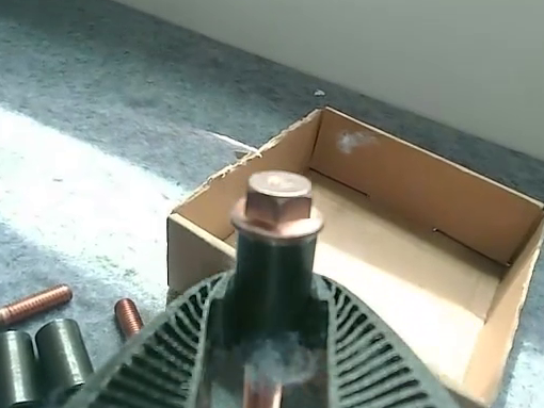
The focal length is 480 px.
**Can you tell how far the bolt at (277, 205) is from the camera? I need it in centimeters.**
The bolt at (277, 205) sits about 9.8 centimeters away.

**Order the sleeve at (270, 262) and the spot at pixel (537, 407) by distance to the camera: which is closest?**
I'd say the sleeve at (270, 262).

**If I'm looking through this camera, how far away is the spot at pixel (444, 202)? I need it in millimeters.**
It's 307 millimeters away.

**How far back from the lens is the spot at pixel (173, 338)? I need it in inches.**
It's roughly 3.9 inches from the lens.

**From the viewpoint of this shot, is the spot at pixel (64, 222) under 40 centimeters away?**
yes

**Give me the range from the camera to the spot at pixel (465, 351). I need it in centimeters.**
Looks like 25.3 centimeters.

